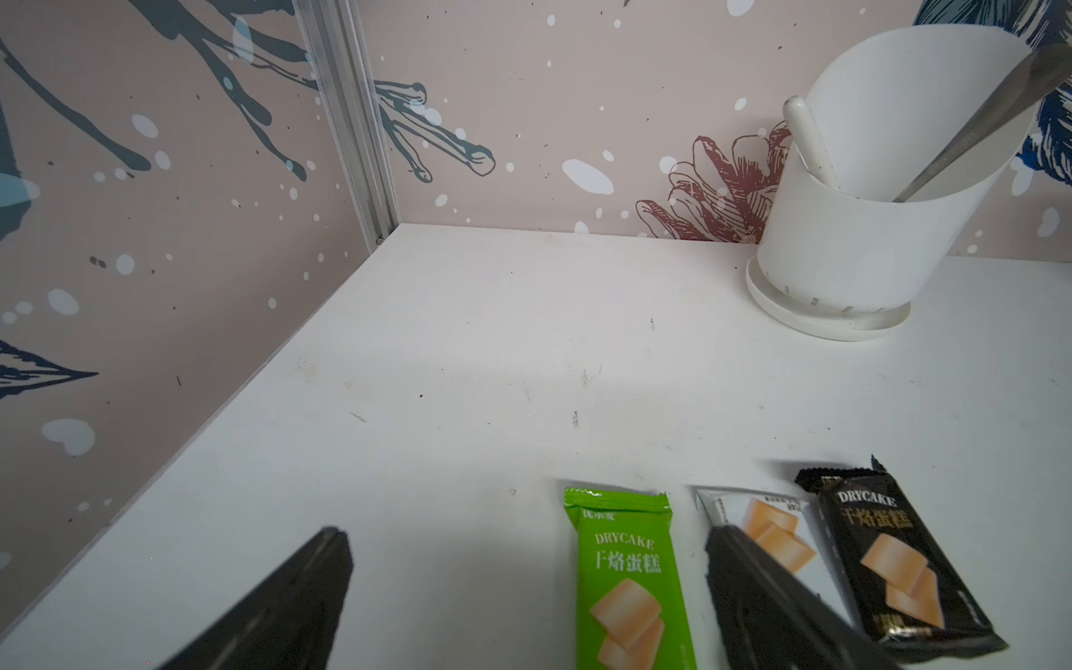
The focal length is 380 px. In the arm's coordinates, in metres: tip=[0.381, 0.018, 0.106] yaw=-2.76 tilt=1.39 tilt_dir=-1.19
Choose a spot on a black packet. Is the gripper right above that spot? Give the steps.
Black packet: pixel (921, 615)
Spot straight below the gripper: (535, 659)
Error right in the image ≈ 0.157 m
Error up in the image ≈ 0.009 m
Image right, in the arm's axes = (cos(yaw), sin(yaw)) = (cos(-2.76), sin(-2.76)) = (-0.928, -0.372)
Image up, in the arm's axes = (-sin(yaw), cos(yaw)) = (0.372, -0.928)
Move = error right × image right + error up × image up = 0.157 × (-0.928, -0.372) + 0.009 × (0.372, -0.928) = (-0.142, -0.067) m
Goal = tip + move = (0.381, 0.018) + (-0.142, -0.067) = (0.239, -0.049) m
Length of the move = √((-0.142)² + (-0.067)²) = 0.157 m
Lined up (within 0.02 m)? 0.157 ≥ 0.02, so no
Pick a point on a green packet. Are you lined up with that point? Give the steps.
Green packet: pixel (631, 603)
Spot straight below the gripper: (535, 659)
Error right in the image ≈ 0.040 m
Error up in the image ≈ 0.014 m
Image right, in the arm's axes = (cos(yaw), sin(yaw)) = (cos(-2.76), sin(-2.76)) = (-0.928, -0.372)
Image up, in the arm's axes = (-sin(yaw), cos(yaw)) = (0.372, -0.928)
Move = error right × image right + error up × image up = 0.040 × (-0.928, -0.372) + 0.014 × (0.372, -0.928) = (-0.032, -0.028) m
Goal = tip + move = (0.381, 0.018) + (-0.032, -0.028) = (0.349, -0.010) m
Length of the move = √((-0.032)² + (-0.028)²) = 0.043 m
Lined up (within 0.02 m)? 0.043 ≥ 0.02, so no
